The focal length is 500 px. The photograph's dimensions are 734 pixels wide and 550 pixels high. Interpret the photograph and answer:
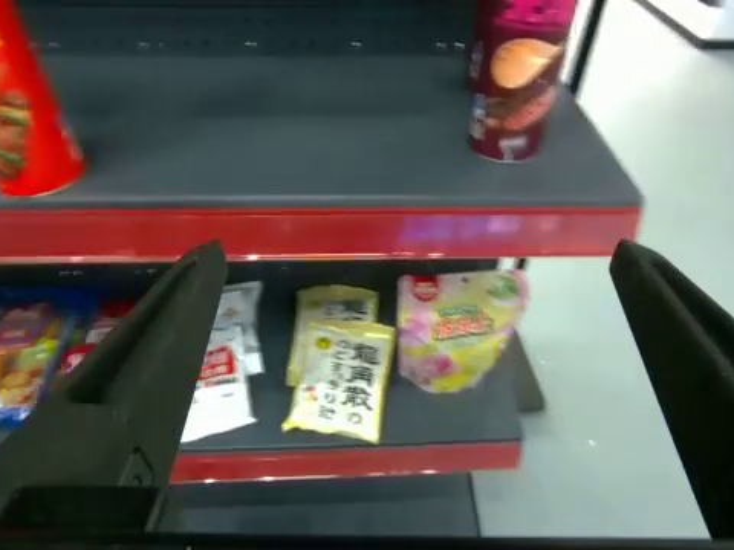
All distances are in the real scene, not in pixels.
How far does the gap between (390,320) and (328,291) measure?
4.64 inches

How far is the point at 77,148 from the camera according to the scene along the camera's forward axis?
403 mm

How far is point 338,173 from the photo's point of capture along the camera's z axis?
16.62 inches

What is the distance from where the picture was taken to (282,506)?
1055 mm

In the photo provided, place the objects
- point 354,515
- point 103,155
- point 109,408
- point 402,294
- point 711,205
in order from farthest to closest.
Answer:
point 711,205
point 354,515
point 402,294
point 103,155
point 109,408

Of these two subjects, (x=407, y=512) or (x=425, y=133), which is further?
(x=407, y=512)

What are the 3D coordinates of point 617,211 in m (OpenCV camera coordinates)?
(0.202, -0.051, 0.406)

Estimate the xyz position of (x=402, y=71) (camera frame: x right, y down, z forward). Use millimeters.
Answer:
(42, -233, 581)

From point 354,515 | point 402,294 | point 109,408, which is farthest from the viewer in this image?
point 354,515

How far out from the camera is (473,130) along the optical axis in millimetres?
436

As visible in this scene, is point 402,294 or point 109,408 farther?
point 402,294

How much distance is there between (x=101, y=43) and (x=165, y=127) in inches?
8.20

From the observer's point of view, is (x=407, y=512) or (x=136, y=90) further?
(x=407, y=512)

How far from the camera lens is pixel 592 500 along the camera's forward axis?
4.050 ft

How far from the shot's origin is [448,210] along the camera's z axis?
39.6 centimetres

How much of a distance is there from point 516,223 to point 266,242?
19.7 cm

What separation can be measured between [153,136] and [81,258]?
0.134m

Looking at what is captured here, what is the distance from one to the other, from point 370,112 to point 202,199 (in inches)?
7.99

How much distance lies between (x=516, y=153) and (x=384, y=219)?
0.433ft

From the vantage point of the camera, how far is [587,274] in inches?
65.99

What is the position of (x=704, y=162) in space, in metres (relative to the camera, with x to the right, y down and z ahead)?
(1.528, -0.509, 2.267)

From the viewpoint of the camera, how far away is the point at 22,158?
0.363 meters

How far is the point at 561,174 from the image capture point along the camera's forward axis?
42.6cm
